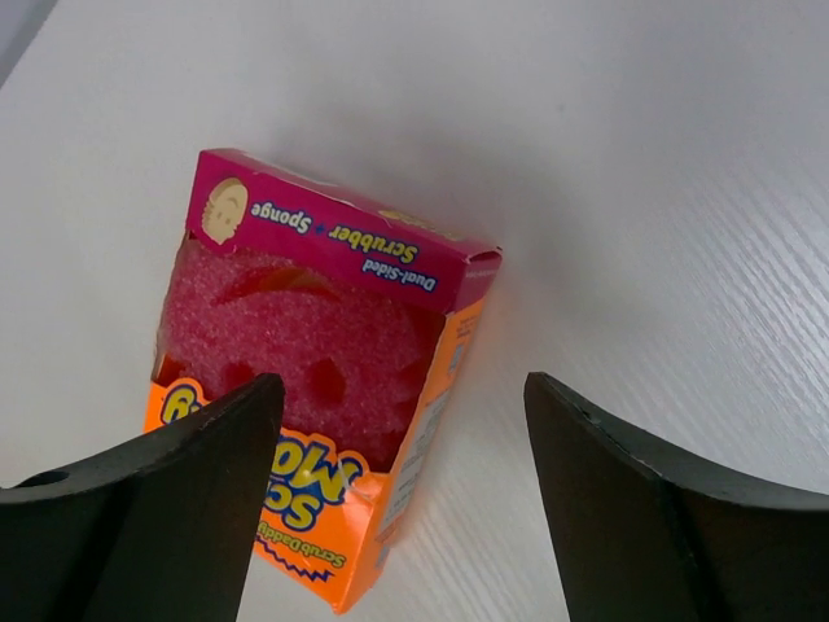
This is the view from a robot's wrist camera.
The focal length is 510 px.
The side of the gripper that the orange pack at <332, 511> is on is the left.
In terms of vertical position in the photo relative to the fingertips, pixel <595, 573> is further down.
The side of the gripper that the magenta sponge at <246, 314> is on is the left.
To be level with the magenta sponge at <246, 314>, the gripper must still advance 3.0 cm.
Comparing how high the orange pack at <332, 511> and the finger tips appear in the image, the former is lower.
